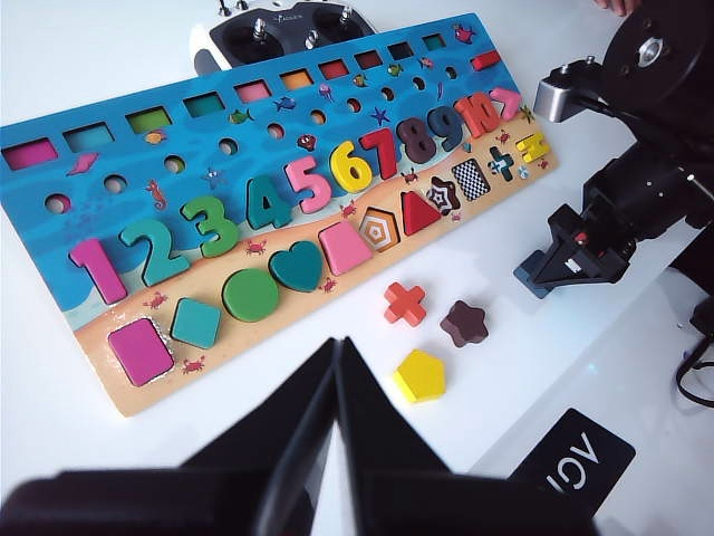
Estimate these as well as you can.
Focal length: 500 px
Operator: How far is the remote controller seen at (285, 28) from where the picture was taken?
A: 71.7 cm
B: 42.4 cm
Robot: B
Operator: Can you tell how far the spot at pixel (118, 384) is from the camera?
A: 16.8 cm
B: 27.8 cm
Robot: B
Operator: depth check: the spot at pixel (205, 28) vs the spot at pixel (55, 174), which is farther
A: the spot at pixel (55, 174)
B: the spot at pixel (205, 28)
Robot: B
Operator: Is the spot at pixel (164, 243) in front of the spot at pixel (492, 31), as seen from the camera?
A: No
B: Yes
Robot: B
